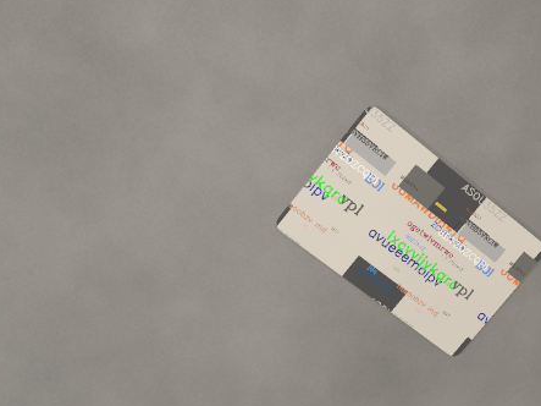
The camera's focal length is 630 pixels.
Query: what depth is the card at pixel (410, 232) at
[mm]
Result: The z-distance from the camera to the card at pixel (410, 232) is 221 millimetres.
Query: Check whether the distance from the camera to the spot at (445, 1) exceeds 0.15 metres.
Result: yes
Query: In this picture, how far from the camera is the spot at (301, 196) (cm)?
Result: Measured from the camera, the spot at (301, 196) is 21.8 centimetres away.
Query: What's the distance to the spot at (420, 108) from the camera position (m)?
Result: In this image, the depth of the spot at (420, 108) is roughly 0.211 metres.
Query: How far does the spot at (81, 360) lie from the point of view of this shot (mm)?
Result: The spot at (81, 360) has a depth from the camera of 232 millimetres.
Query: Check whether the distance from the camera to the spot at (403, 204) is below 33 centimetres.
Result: yes
